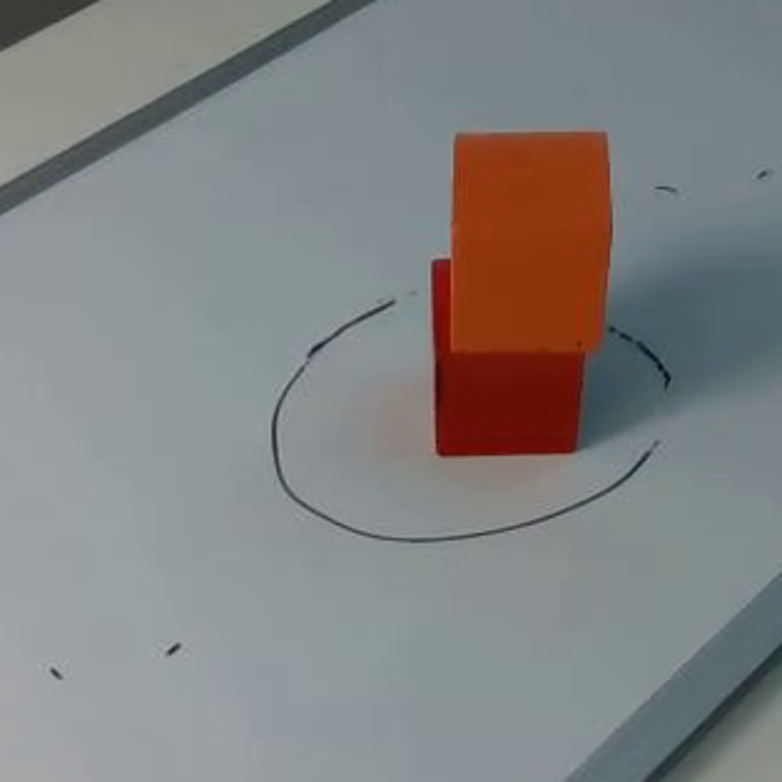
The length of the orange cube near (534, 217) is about 68mm.
